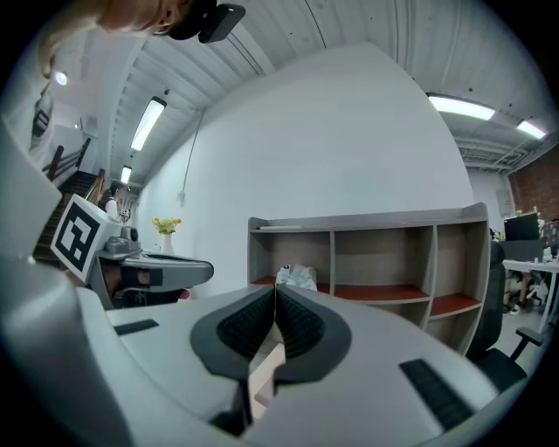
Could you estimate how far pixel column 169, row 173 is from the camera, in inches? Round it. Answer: 60 in
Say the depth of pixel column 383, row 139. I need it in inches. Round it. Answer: 17 in
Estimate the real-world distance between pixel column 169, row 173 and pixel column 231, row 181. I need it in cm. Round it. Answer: 149 cm
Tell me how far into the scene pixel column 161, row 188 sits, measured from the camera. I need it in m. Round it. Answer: 1.65 m
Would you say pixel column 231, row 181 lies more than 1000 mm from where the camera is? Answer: nope
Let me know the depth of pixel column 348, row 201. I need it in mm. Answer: 480 mm
